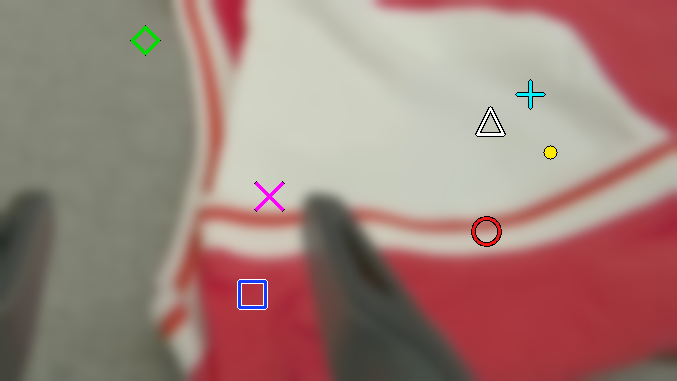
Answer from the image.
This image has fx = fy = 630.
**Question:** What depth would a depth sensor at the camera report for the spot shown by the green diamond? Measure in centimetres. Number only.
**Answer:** 20.6

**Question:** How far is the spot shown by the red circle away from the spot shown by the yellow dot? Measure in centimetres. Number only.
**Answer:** 4.3

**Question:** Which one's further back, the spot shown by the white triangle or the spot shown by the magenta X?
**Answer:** spot shown by the white triangle

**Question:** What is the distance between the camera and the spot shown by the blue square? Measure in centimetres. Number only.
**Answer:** 14.3

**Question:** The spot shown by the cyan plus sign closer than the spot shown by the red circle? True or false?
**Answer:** false

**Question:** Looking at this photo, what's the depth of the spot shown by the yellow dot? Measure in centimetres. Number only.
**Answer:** 21.7

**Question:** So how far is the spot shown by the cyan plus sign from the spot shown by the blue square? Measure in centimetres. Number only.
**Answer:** 13.1

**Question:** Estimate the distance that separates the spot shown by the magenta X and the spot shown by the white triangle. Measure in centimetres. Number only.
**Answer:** 8.6

